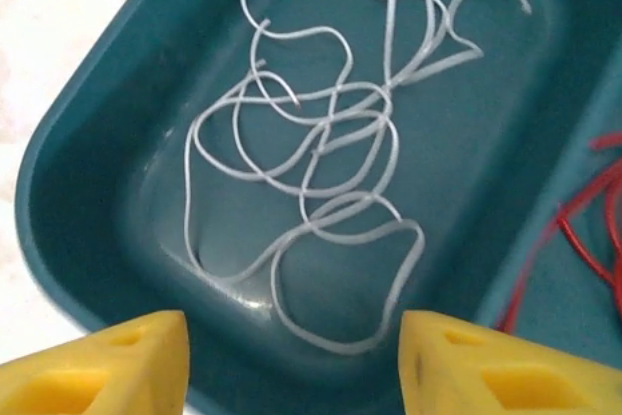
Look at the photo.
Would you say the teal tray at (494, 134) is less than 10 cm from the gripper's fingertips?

No.

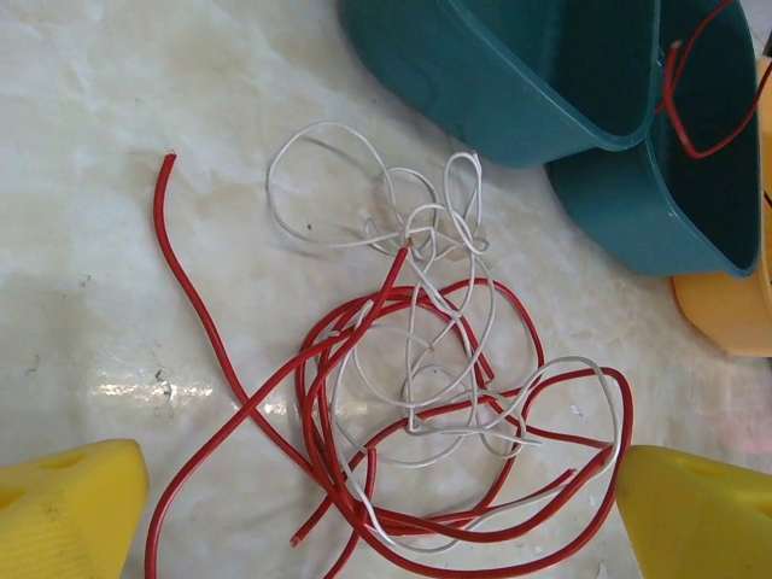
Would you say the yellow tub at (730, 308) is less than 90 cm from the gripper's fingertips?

Yes.

